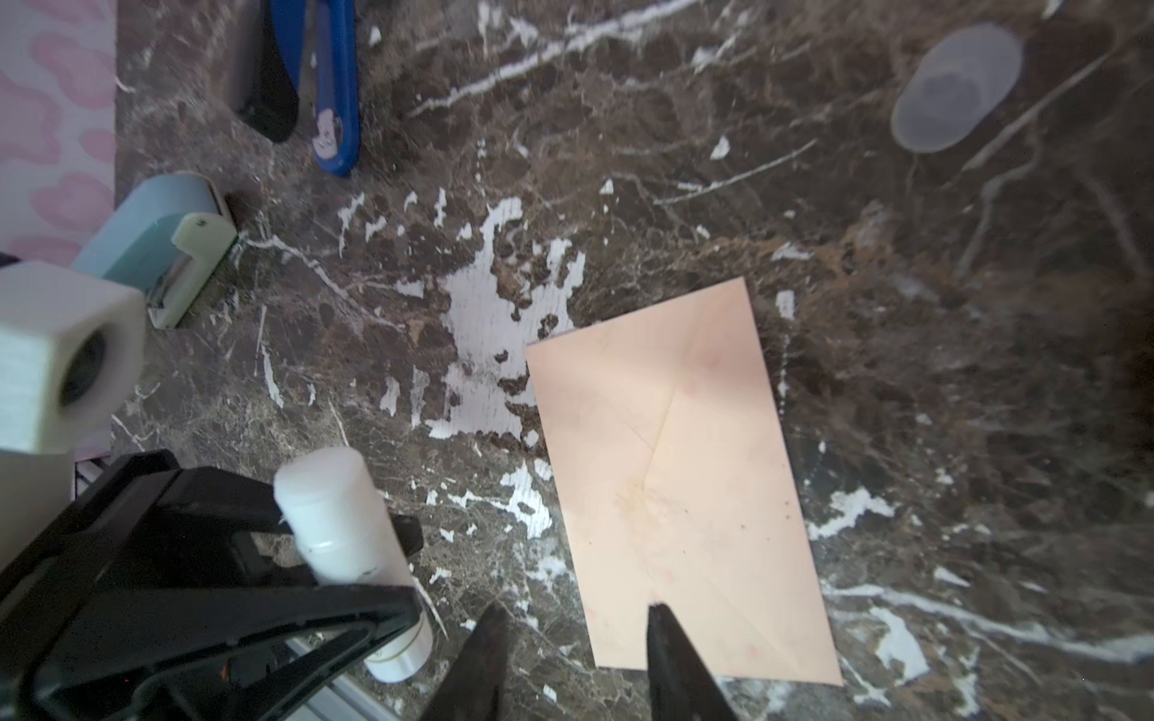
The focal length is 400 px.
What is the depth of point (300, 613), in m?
0.115
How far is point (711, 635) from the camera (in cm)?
18.4
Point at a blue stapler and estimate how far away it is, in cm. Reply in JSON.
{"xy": [158, 249], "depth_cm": 30.4}
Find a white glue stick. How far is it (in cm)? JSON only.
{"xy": [330, 501], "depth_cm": 11.3}
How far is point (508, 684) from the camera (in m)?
0.237
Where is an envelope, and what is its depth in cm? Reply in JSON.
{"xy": [655, 396], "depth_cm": 18.7}
